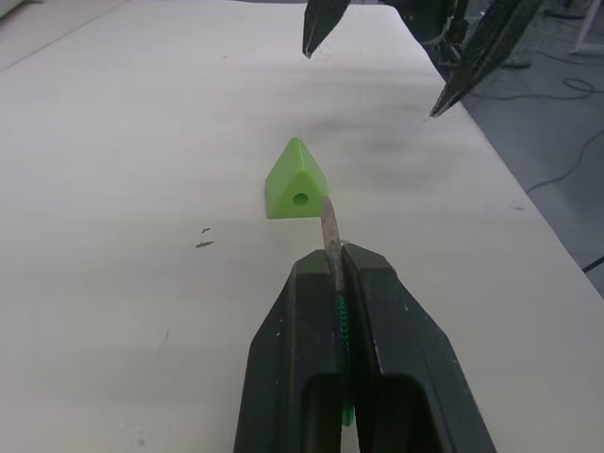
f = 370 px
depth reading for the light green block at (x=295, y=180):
17cm
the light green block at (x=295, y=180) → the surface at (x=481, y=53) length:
9cm
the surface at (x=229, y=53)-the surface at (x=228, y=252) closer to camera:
The surface at (x=228, y=252)
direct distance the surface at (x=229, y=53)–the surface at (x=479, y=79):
28cm
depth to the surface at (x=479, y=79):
16cm
